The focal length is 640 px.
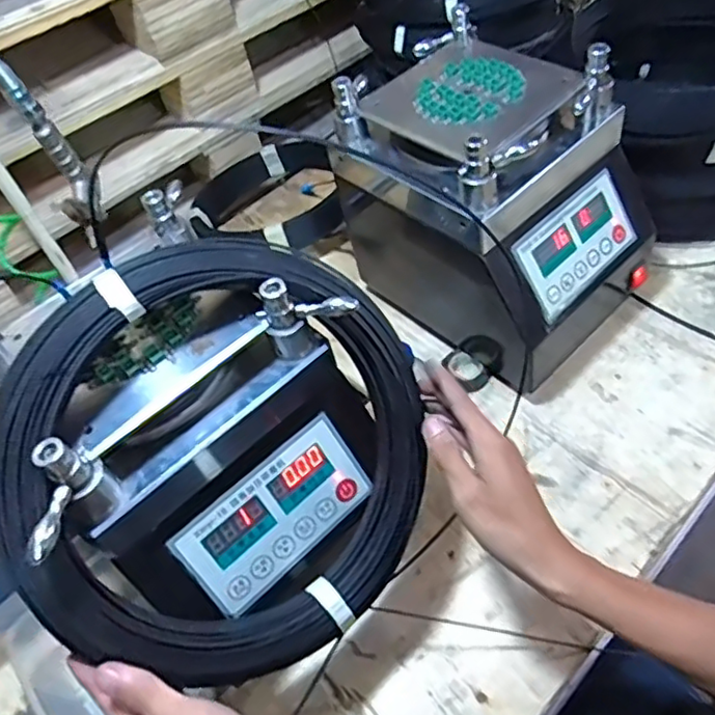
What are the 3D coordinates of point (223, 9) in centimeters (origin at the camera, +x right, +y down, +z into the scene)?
(-19.5, -50.8, 92.1)

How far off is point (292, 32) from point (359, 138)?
1.877 feet

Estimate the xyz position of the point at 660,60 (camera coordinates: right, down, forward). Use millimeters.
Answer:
(462, -453, 935)

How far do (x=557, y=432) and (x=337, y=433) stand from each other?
0.903ft

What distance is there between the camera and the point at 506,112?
23.26 inches

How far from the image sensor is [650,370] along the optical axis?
704 mm

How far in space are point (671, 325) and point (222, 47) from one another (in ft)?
2.459

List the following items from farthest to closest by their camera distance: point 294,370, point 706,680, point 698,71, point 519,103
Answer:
point 698,71, point 519,103, point 294,370, point 706,680

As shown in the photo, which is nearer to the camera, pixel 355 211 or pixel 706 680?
pixel 706 680

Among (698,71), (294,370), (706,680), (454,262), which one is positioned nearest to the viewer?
(706,680)

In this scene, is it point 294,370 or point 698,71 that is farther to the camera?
point 698,71

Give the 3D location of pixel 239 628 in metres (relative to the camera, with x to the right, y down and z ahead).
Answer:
(-0.085, 0.195, 0.478)

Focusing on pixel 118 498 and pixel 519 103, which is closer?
pixel 118 498

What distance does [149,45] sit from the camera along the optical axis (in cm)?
89.8

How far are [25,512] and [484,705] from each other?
0.390m

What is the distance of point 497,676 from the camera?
0.556 metres

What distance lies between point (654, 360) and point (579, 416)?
0.380ft

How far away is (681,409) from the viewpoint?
67.5 centimetres

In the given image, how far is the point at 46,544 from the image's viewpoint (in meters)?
0.403

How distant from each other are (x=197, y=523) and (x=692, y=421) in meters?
0.506

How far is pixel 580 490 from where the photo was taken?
63.9 cm

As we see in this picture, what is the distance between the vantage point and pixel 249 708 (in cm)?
58.2

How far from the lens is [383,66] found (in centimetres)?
96.2
